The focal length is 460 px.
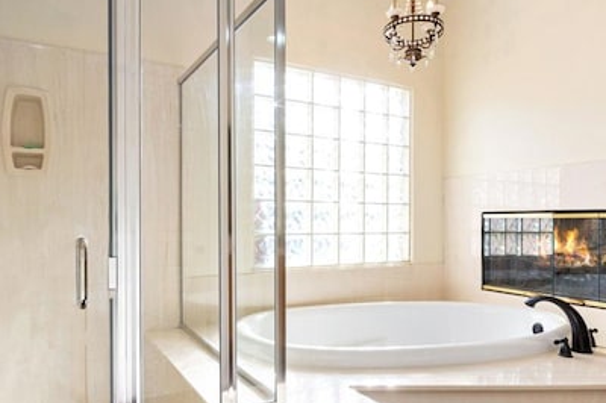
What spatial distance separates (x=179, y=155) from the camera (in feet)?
4.74

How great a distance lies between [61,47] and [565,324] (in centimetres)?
249

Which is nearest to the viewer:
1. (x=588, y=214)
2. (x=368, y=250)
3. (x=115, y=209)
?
(x=115, y=209)

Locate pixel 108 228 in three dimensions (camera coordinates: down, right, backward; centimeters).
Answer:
(8, -57, -134)

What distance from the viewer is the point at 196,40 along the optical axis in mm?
1490

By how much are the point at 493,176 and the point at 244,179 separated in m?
2.36

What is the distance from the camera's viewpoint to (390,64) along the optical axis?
344 cm

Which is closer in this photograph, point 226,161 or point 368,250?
point 226,161

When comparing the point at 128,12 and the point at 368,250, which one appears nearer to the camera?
the point at 128,12

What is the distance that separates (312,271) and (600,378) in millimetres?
1684

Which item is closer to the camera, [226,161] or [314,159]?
[226,161]

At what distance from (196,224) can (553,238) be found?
7.88 ft

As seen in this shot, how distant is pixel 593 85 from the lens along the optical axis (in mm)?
2775

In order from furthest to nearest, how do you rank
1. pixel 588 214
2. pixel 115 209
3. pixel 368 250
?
pixel 368 250, pixel 588 214, pixel 115 209

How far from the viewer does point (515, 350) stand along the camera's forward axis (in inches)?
80.0

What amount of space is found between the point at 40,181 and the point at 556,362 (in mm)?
2157

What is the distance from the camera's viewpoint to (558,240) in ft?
9.48

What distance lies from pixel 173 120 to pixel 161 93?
3.5 inches

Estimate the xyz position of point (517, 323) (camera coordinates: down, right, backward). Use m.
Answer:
(0.75, 1.31, -2.81)

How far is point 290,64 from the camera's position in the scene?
307 centimetres

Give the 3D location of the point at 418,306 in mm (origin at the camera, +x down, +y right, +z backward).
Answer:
(717, 781, -3102)

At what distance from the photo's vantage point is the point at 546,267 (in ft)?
9.72

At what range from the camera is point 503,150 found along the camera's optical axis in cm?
327
